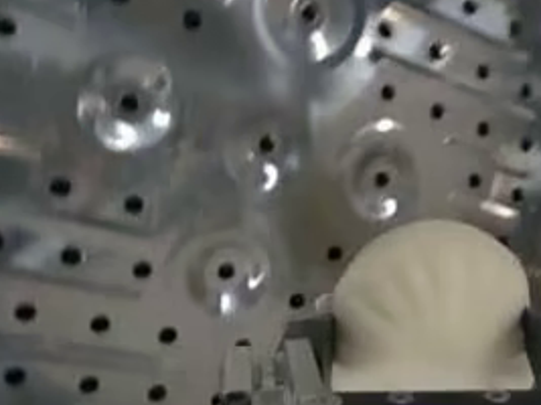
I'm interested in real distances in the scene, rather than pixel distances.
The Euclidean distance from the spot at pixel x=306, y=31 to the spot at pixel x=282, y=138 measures 1.7 in.
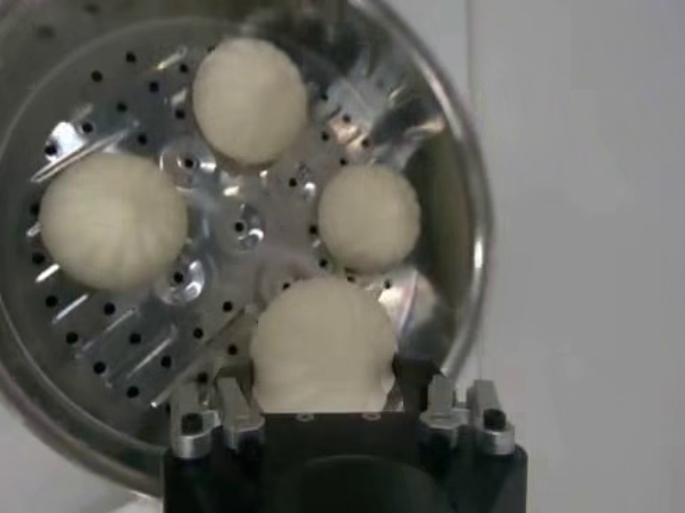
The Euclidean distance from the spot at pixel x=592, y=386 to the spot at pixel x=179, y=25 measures 18.4 in.
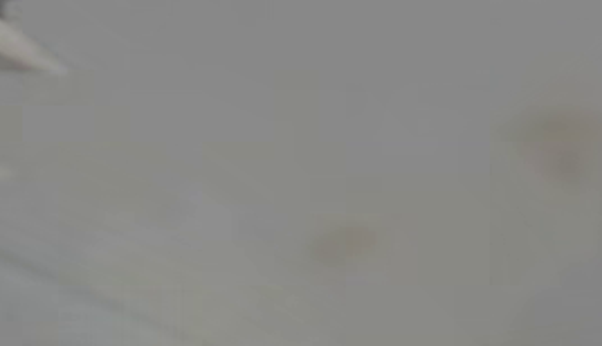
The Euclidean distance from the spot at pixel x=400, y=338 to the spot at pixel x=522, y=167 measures 7.9 in.
